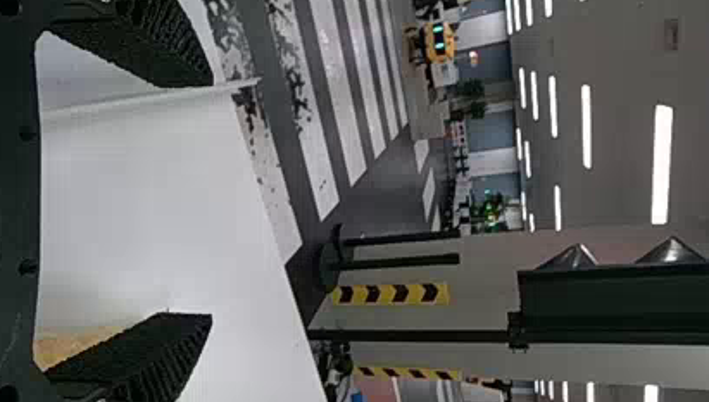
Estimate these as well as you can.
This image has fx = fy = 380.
**Which is at a greater distance from the camera, the surface at x=335, y=26 or the surface at x=476, y=323?
A. the surface at x=335, y=26 B. the surface at x=476, y=323**
A

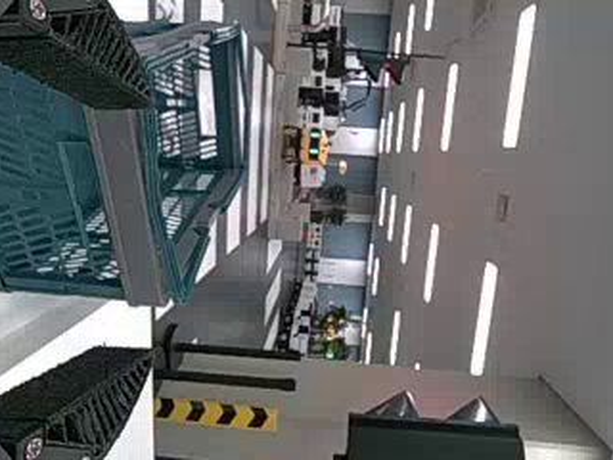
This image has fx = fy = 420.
**Which is at a greater distance from the camera, the surface at x=596, y=353 or the surface at x=562, y=71?
A. the surface at x=562, y=71 B. the surface at x=596, y=353**
A

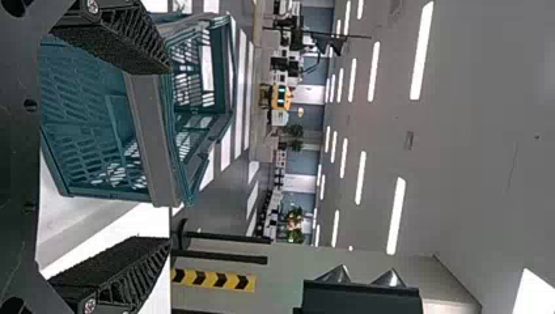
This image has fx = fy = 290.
**Which is at a greater distance from the camera, the surface at x=503, y=148 or the surface at x=397, y=52?
A. the surface at x=397, y=52 B. the surface at x=503, y=148**
A

